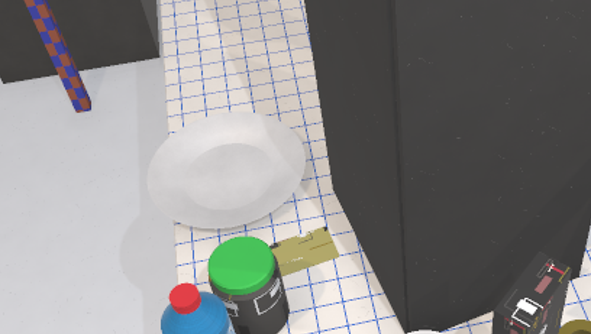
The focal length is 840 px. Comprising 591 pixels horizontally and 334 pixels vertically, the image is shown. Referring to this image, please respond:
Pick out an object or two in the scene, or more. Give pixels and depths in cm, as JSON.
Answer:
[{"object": "box", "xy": [526, 330], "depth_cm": 76.2}]

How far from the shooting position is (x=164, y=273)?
195.7 cm

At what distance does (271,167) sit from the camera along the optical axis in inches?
46.30

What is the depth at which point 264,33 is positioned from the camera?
1.382 meters

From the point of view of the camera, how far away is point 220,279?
92.1 centimetres

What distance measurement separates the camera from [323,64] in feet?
3.016

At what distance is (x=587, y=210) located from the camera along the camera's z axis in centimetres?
89.0

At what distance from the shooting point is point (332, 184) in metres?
1.127

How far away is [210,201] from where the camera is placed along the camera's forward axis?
1.147m
